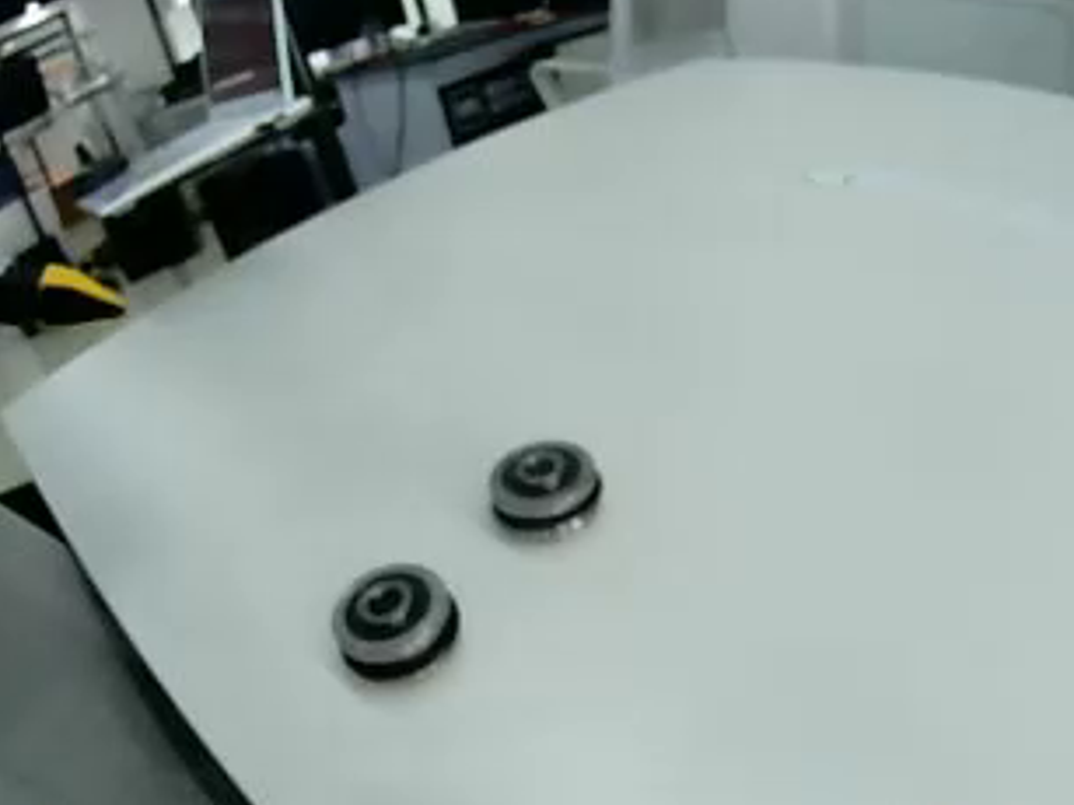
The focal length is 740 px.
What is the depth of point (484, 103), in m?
2.102
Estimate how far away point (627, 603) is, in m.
0.246
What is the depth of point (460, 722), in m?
0.224
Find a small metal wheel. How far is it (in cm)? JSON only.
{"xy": [400, 610], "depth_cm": 24.6}
